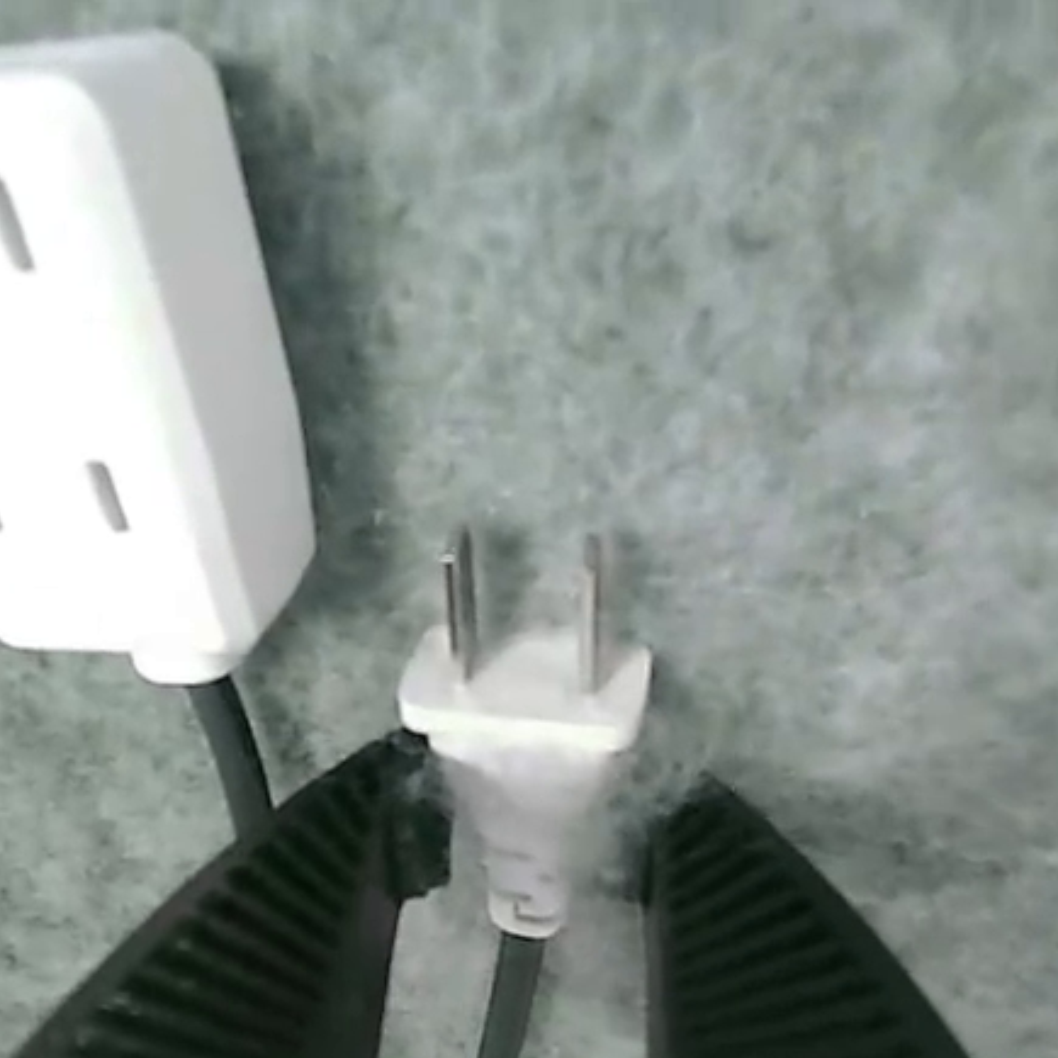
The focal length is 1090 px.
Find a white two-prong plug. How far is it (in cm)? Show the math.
Position in the image: (531, 718)
Endpoints: (403, 684), (619, 758)
Apparent size = sqrt((619 - 403)^2 + (758 - 684)^2) = 228 px
Actual size: about 2.3 cm
Depth = focal length * actual size / apparent size = 1090 * 2.3 / 228 = 11.0 cm
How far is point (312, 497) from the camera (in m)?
0.109
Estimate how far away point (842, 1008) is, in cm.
8.6
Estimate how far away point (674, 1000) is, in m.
0.088
